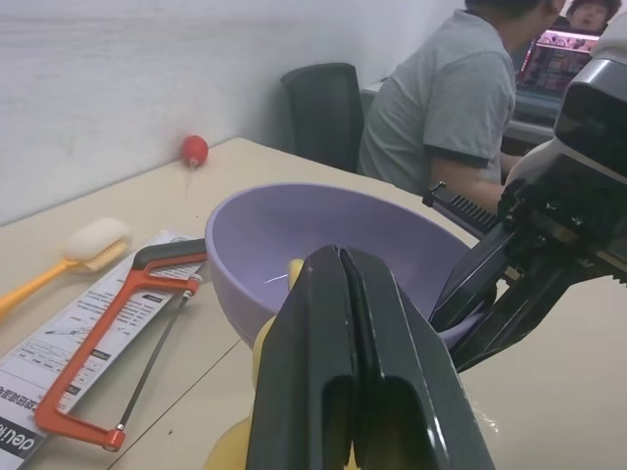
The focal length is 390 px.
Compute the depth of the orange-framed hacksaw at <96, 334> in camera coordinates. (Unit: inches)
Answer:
Around 13.7 in.
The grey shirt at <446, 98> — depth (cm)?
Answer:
Around 80.1 cm.
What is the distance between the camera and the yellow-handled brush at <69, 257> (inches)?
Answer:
Around 17.1 in.
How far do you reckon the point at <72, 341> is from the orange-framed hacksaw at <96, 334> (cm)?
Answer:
Around 2.0 cm.
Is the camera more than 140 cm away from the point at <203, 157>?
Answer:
Nope.
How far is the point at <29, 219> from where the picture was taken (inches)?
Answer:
Around 21.2 in.
